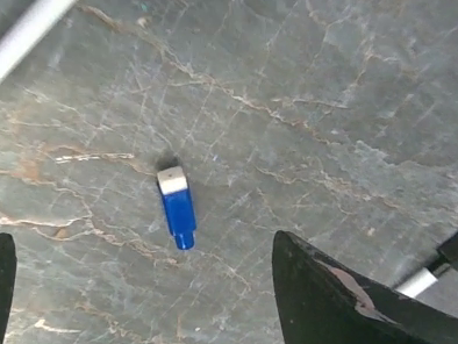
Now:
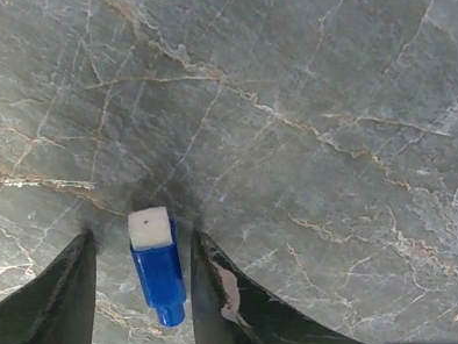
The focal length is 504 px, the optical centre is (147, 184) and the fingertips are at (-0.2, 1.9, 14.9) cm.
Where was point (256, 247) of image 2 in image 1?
[237, 191]
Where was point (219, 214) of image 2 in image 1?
[213, 169]
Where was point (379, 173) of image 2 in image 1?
[309, 135]
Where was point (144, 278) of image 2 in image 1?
[170, 215]
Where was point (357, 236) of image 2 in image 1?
[300, 178]
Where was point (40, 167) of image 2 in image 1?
[100, 146]
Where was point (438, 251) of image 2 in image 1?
[351, 185]
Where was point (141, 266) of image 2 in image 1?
[168, 206]
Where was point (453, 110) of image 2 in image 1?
[348, 92]
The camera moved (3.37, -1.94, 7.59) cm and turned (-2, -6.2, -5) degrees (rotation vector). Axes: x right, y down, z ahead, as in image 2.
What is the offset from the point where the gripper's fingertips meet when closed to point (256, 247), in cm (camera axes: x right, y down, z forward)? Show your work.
Same point in image 1: (237, 191)
Lens distortion: small
Corrected for the turn = (237, 191) rotated by (2, 6.2, 5) degrees = (294, 184)
Shift in y = 184 - 247 = -63 px
Pixels from centre = 184 - 184 = 0 px
Depth = (focal length * move down - pixels from centre * move ahead) / shift = (504 * (-1.94) - 0 * 7.59) / (-63) = (-977.76 - 0) / (-63) = -977.76 / (-63) = 15.5 cm
Right of the camera = (x - centre x) * depth / focal length = (256 - 147) * 15.5 / 504 = 3.4 cm
Down from the camera = (y - centre y) * depth / focal length = (247 - 184) * 15.5 / 504 = 1.9 cm
Offset = (right, down, depth) - fingertips = (3.4, 1.9, 15.5) - (-0.2, 1.9, 14.9) = (3.6, 0.0, 0.6) cm
Between the fingers? maybe
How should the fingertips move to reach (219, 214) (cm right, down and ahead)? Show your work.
Same point in image 1: (213, 169)
Lens distortion: small
Corrected for the turn = (213, 169) rotated by (2, 6.2, 5) degrees = (271, 159)
Shift in y = 159 - 214 = -55 px
Pixels from centre = 159 - 184 = -25 px
Depth = (focal length * move down - pixels from centre * move ahead) / shift = (504 * (-1.94) - (-25) * 7.59) / (-55) = (-977.76 - (-189.75)) / (-55) = -788.01 / (-55) = 14.3 cm
Right of the camera = (x - centre x) * depth / focal length = (219 - 147) * 14.3 / 504 = 2.0 cm
Down from the camera = (y - centre y) * depth / focal length = (214 - 184) * 14.3 / 504 = 0.9 cm
Offset = (right, down, depth) - fingertips = (2.0, 0.9, 14.3) - (-0.2, 1.9, 14.9) = (2.2, -1.0, -0.6) cm
Between the fingers? maybe
